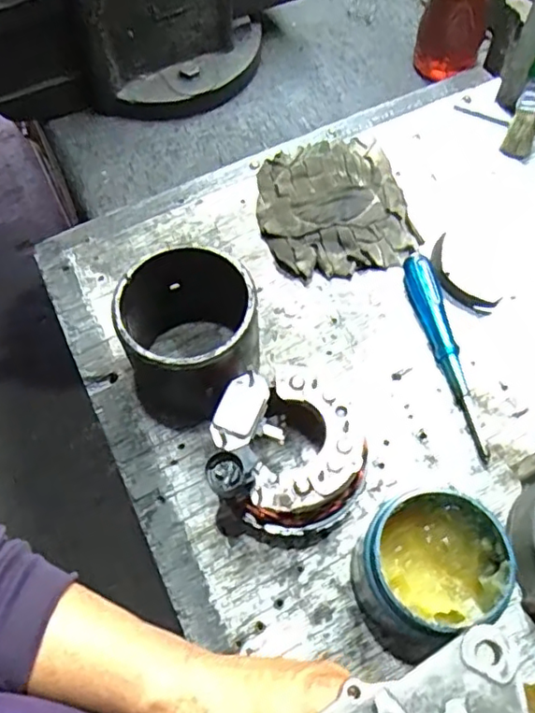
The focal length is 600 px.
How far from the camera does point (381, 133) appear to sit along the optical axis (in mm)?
679

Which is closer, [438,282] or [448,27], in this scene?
[438,282]

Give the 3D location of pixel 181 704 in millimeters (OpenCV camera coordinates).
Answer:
(-46, 187, 332)

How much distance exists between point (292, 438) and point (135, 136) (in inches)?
16.64

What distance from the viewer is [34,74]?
2.160ft

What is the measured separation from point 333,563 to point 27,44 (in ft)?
2.004

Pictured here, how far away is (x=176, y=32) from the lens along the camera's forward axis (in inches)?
26.71

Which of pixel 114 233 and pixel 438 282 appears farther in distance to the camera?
pixel 114 233

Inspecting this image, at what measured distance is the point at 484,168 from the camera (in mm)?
652

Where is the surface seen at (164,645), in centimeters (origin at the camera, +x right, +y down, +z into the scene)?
(-5.9, 16.5, 35.1)

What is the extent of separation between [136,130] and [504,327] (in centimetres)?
47.6

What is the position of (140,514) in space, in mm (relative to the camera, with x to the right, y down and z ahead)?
(-105, 130, 499)

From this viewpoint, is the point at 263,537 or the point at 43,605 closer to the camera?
the point at 43,605

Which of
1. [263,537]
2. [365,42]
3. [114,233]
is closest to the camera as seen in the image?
[263,537]

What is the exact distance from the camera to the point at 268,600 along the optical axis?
467 millimetres

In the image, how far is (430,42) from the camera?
2.385 feet

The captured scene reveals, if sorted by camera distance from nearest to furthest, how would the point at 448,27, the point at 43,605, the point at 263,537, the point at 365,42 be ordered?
the point at 43,605 → the point at 263,537 → the point at 448,27 → the point at 365,42

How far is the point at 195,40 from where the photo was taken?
700 mm

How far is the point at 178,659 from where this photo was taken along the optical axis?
0.347 meters

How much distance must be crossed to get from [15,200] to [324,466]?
5.220 ft

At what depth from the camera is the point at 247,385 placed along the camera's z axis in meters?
0.451

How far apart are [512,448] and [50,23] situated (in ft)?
2.083

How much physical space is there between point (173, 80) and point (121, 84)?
67mm
